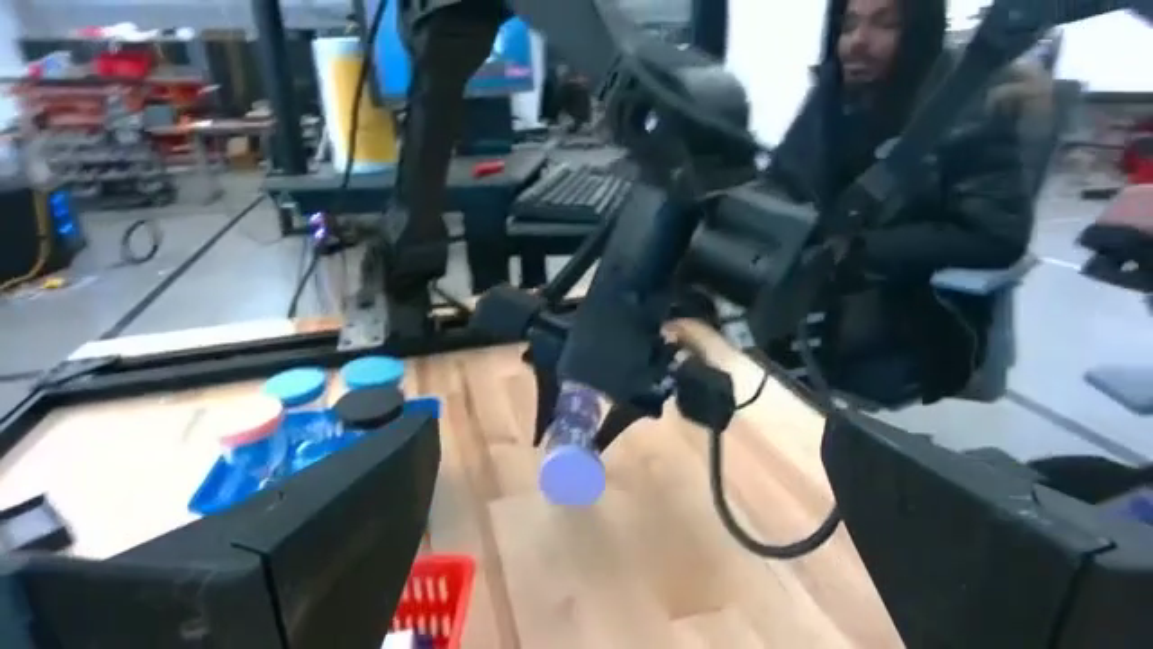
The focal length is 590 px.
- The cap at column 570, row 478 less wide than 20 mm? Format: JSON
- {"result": false}
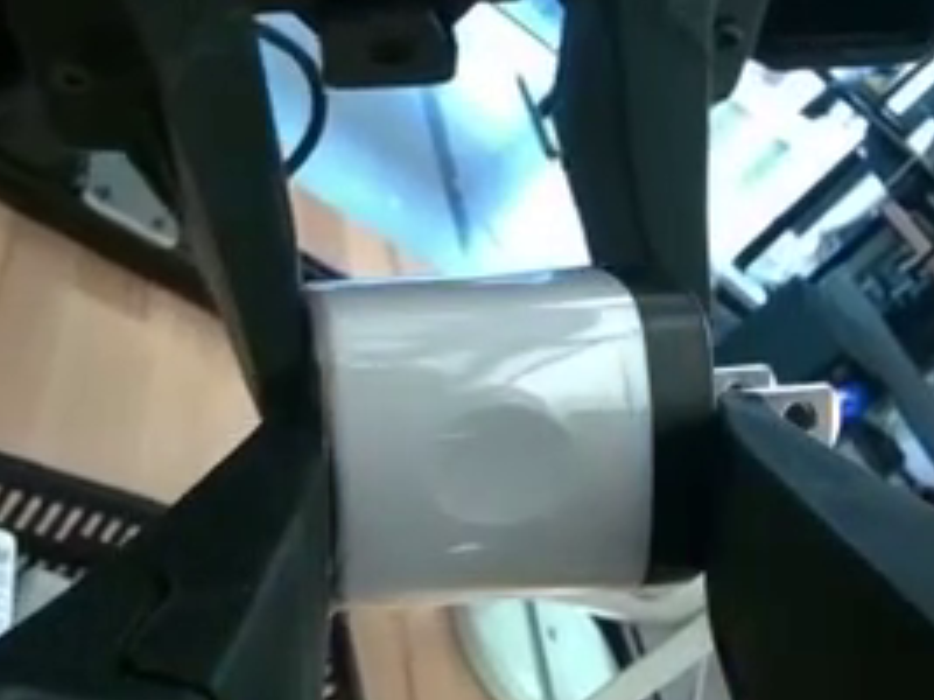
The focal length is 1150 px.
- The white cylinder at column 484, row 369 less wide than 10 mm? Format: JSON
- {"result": false}
